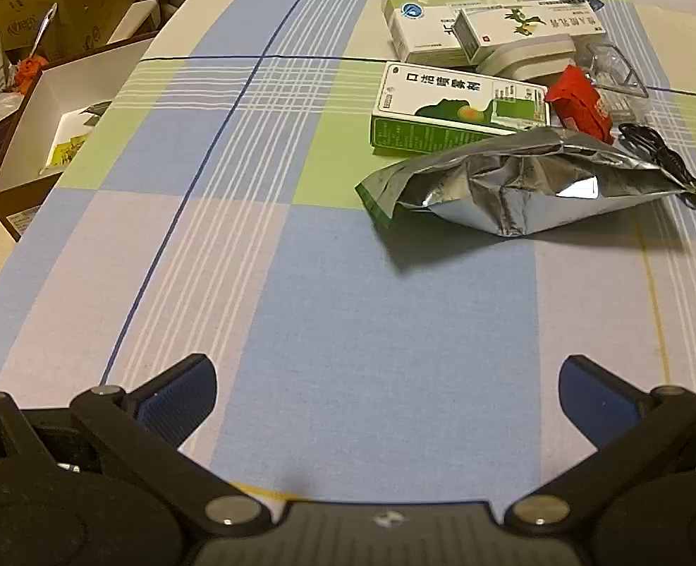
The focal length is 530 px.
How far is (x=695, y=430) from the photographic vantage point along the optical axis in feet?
0.250

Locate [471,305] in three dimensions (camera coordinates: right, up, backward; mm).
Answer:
(65, -13, -272)

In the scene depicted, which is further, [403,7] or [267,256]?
[403,7]

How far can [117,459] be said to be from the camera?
0.247ft

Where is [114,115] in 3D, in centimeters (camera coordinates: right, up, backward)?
(-20.1, 13.7, -40.0)

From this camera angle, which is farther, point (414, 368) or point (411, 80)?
point (411, 80)

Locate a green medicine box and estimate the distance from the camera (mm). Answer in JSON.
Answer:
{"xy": [454, 111], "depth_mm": 313}

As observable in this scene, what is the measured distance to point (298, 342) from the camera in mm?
269

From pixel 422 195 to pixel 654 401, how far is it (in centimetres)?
18.2

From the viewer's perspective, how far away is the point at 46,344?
276 millimetres

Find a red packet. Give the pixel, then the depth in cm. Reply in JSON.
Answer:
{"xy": [580, 104], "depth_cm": 31.1}

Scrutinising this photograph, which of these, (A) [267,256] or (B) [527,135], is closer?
(B) [527,135]

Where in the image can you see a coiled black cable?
(666, 161)

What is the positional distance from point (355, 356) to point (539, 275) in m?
0.112

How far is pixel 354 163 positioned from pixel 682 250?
0.731 feet

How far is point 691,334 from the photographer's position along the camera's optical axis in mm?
246

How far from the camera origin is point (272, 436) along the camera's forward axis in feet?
0.791

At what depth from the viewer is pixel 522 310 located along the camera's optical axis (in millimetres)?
268

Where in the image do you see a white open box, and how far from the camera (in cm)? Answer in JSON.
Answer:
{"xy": [60, 128], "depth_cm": 82.7}

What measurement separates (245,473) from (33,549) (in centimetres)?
19.0

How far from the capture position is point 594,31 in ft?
1.177

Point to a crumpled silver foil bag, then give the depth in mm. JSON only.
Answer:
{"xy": [524, 188], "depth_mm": 266}
